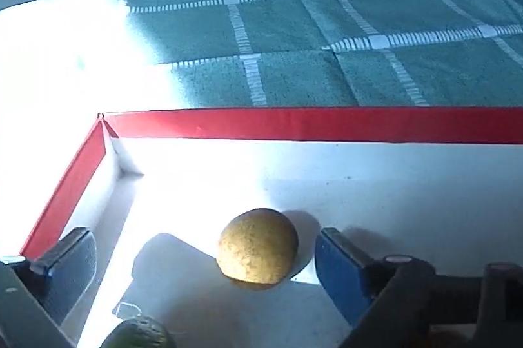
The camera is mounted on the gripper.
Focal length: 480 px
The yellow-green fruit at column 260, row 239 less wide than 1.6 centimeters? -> no
